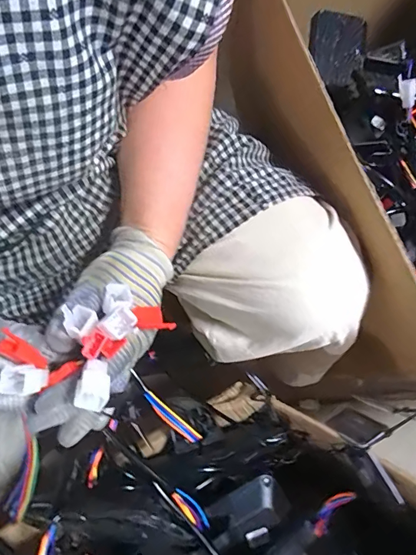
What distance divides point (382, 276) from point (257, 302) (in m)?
0.109

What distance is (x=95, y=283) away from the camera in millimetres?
290

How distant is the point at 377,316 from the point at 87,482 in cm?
31.1

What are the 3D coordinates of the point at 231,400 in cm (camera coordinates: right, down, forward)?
(2.3, 12.3, 40.7)

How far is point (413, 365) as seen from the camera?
0.343 meters

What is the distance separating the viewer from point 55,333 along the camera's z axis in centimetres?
26.6

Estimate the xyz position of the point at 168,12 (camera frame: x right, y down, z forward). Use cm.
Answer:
(-2.1, -14.0, 21.4)

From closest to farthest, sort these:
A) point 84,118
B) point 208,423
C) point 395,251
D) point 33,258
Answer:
point 84,118 < point 395,251 < point 33,258 < point 208,423

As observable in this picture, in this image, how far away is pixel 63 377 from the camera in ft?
0.904

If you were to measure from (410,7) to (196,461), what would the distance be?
1.022 metres

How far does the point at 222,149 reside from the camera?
382mm

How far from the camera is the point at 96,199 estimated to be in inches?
14.69

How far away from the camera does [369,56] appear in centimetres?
63.4

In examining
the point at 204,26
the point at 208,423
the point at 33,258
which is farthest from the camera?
the point at 208,423

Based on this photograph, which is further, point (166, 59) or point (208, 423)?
point (208, 423)

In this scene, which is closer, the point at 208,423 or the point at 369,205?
the point at 369,205

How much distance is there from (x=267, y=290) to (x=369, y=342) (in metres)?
0.329

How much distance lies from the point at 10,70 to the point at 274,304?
241mm

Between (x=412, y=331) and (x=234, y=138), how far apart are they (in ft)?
0.760

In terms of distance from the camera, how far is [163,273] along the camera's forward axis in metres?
0.335

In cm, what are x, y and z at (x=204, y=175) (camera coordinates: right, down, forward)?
(-0.4, -9.5, 37.9)

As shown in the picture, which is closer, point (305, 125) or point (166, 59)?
point (166, 59)

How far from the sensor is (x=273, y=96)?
1.372 feet
